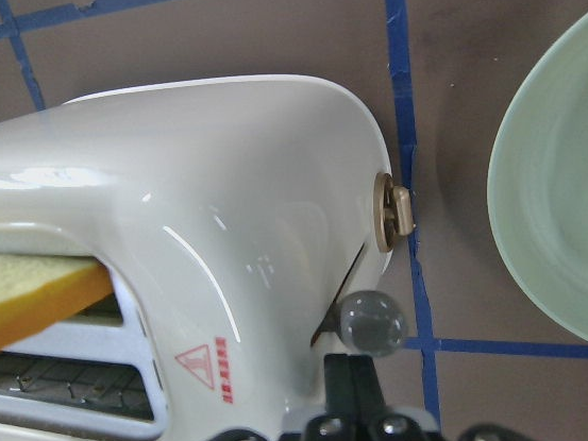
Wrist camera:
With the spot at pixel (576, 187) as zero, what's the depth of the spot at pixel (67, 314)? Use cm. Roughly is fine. approximately -9 cm
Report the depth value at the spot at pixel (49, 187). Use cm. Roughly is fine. approximately 15 cm
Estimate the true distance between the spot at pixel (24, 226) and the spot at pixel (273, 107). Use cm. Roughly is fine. approximately 10 cm
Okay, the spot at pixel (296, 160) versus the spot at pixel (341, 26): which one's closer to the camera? the spot at pixel (296, 160)
